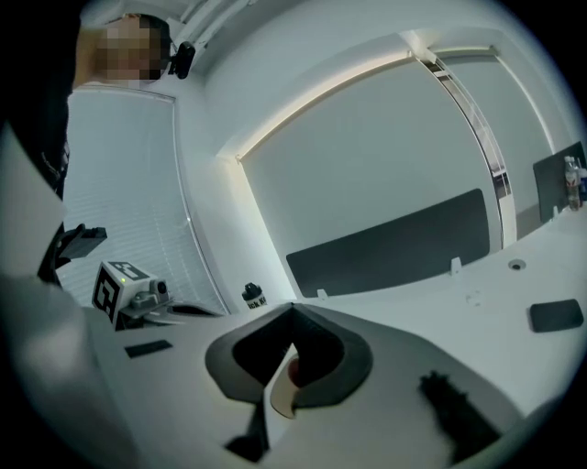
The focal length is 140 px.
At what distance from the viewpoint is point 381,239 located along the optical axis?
0.417 meters

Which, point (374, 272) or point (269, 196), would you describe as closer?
point (374, 272)

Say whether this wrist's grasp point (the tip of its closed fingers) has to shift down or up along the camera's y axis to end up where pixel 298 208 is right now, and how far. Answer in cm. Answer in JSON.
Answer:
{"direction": "up", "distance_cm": 18.9}

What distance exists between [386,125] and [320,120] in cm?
31.5

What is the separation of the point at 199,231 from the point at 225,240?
136mm

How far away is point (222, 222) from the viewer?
0.687 meters

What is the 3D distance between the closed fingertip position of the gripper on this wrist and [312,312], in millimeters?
25

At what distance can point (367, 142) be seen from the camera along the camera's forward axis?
1.655ft

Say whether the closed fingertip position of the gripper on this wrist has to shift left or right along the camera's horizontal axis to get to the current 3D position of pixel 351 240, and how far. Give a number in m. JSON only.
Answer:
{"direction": "right", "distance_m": 0.206}

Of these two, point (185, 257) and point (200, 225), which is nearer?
point (185, 257)

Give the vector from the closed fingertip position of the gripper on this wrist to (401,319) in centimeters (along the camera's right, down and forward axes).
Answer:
(30.3, 18.7, 18.7)

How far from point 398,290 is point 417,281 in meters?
0.079

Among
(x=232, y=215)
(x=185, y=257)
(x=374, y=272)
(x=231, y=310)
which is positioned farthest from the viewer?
(x=232, y=215)

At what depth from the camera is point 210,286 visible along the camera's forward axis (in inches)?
21.96

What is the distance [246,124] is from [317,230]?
71.6cm

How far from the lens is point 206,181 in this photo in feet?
2.209

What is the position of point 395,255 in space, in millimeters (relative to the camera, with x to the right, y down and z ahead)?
(338, 72, 403)

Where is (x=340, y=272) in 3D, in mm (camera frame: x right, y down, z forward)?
(178, 152, 516)

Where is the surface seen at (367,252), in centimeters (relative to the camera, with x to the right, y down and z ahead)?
(25.2, 6.6, 45.0)

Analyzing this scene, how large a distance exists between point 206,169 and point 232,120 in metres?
0.340

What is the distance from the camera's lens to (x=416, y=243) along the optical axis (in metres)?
0.361

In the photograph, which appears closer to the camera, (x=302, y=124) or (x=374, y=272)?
(x=374, y=272)

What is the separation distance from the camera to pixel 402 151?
444 mm

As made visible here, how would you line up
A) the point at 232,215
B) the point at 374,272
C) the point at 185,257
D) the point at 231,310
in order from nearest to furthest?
the point at 374,272 → the point at 185,257 → the point at 231,310 → the point at 232,215

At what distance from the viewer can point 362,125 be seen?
1.611 feet

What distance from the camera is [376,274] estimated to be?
0.450 m

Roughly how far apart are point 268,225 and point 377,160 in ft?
2.250
